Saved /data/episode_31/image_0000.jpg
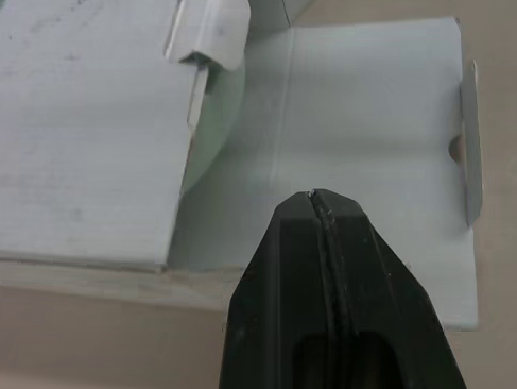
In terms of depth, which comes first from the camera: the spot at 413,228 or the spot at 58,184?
spot at 58,184
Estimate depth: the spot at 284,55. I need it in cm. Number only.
21.8
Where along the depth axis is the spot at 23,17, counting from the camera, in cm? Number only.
13.6
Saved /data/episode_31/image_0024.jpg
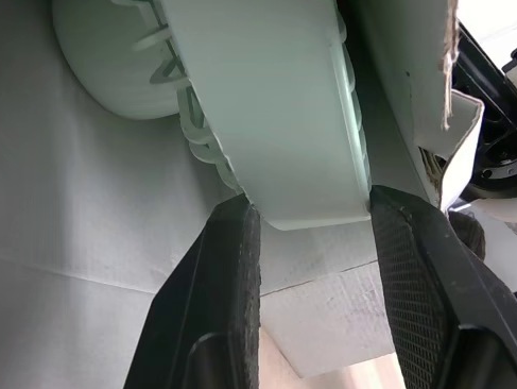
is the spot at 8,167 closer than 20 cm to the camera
Yes.
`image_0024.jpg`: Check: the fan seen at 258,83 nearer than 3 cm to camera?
No.
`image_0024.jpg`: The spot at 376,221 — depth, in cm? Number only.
8.7
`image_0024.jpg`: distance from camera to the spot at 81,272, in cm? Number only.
10.0
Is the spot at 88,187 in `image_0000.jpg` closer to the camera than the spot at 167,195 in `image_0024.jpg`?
Yes.
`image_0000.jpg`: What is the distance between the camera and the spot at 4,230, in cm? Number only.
10.6
